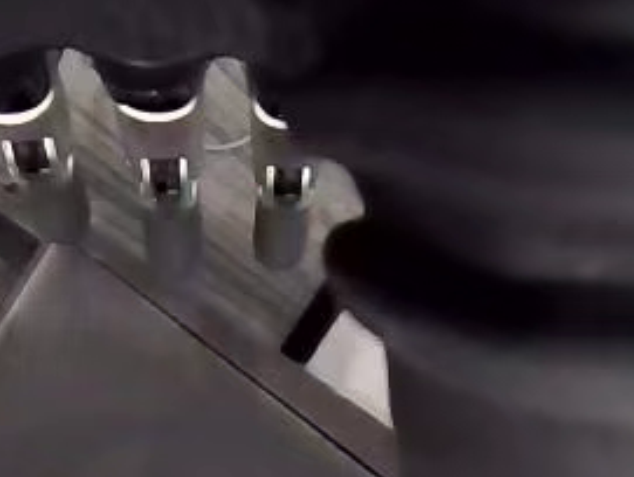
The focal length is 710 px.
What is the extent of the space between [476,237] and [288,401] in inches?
7.97

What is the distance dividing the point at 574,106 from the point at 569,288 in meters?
0.01

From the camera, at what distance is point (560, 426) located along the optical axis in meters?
0.06

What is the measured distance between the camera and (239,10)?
7.3 centimetres

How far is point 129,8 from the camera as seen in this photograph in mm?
79

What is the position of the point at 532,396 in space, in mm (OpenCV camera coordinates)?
(18, 14, 61)

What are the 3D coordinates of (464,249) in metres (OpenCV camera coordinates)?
(0.013, 0.001, 0.064)

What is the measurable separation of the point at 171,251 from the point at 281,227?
4.4 cm

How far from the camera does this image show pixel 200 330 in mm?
303

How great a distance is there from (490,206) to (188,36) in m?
0.04

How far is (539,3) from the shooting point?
55 millimetres

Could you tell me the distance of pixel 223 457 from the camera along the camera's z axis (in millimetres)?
259

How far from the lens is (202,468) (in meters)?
0.26

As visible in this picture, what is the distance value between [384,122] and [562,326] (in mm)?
23

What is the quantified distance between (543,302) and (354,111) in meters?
0.02

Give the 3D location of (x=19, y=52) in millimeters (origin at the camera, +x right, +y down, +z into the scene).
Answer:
(-40, -24, 97)

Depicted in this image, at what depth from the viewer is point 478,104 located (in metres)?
0.06

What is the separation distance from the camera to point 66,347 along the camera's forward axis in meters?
0.36
